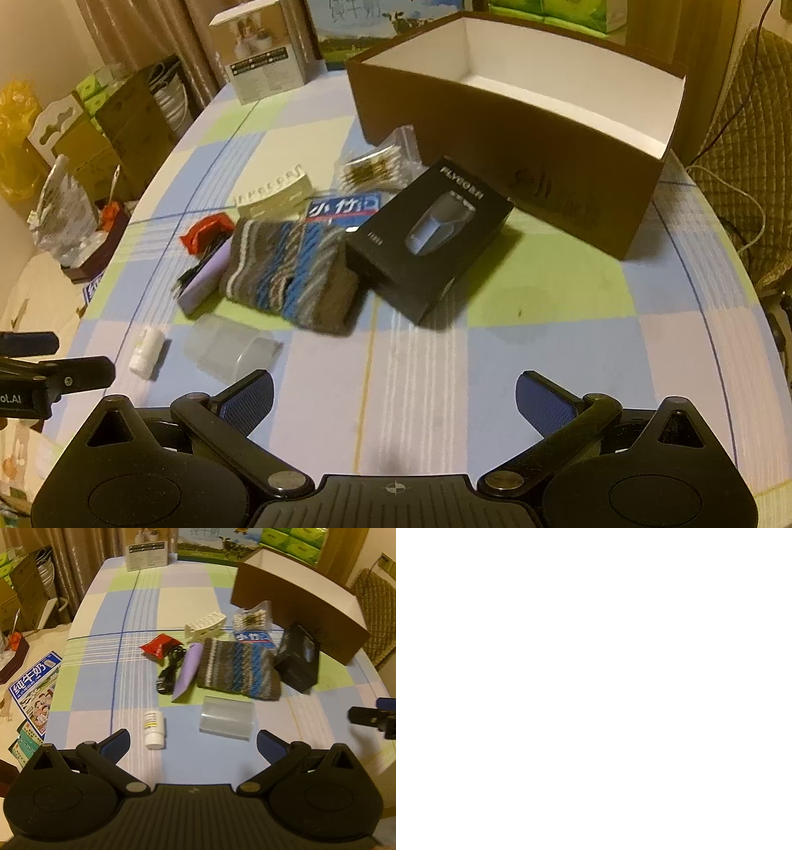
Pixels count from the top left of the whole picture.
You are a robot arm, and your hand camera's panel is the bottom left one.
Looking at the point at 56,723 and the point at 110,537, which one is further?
the point at 110,537

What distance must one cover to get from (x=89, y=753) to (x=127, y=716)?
20.4 cm

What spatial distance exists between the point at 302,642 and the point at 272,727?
16.7 centimetres

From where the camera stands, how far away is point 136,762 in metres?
0.241

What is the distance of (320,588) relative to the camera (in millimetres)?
473

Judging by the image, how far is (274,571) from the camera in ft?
1.714

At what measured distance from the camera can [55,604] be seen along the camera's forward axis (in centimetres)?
95.4

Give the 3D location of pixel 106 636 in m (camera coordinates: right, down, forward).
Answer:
(-0.187, -0.107, 0.360)

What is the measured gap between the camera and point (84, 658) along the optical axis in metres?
0.326

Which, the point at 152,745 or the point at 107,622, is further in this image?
the point at 107,622

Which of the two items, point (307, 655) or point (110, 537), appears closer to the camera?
point (307, 655)

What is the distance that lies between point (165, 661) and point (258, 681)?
0.163 meters

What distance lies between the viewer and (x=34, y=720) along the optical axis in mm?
384

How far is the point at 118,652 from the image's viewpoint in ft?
1.121

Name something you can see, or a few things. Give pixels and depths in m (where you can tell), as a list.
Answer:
- white clip [205, 623]: 0.345 m
- striped knit pouch [238, 669]: 0.304 m
- purple tube [188, 671]: 0.290 m
- checked tablecloth [136, 604]: 0.420 m
- black cable [170, 672]
- white pill bottle [154, 730]: 0.243 m

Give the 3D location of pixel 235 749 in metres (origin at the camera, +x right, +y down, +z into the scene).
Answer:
(0.053, 0.087, 0.265)

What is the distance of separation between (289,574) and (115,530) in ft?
4.065

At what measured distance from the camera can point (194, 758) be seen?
0.254m
